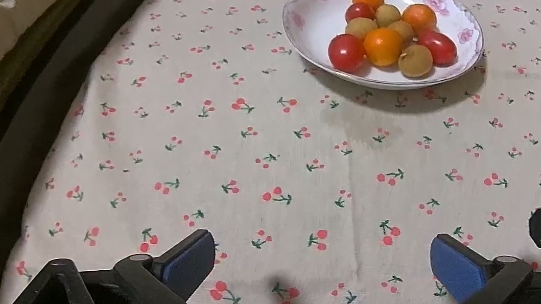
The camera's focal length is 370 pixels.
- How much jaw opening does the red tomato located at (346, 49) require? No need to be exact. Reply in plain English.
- About 30 millimetres across.
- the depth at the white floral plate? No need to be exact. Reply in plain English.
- The depth is 345 millimetres.
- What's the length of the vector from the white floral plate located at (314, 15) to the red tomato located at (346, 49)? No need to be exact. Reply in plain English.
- 82 millimetres
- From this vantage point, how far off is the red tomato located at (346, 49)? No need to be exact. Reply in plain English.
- 289 millimetres.
